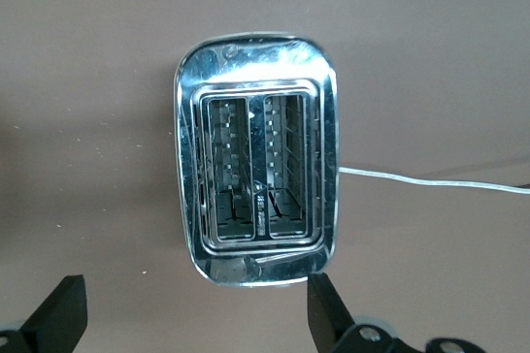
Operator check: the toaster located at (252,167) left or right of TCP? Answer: right
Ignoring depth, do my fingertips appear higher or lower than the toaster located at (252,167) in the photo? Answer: lower
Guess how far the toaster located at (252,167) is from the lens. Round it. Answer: around 0.35 m
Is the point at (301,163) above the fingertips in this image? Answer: yes
